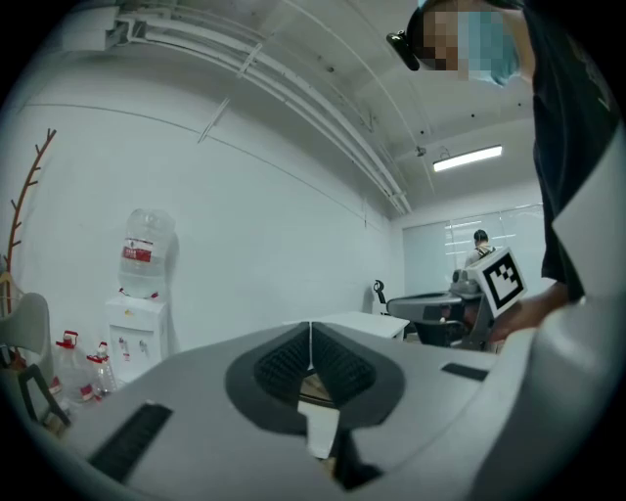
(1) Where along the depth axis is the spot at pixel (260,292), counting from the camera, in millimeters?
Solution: The depth is 1107 millimeters.
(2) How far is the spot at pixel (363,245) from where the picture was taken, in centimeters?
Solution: Roughly 230.3 centimeters.
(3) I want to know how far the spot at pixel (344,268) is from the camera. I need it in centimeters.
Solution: The depth is 188.9 centimeters.
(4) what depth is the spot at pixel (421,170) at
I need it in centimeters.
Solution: Depth: 267.7 centimeters.
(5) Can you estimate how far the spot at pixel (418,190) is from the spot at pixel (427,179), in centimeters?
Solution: Looks like 35.7 centimeters.
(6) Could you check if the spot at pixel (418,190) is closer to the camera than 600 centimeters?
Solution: Yes
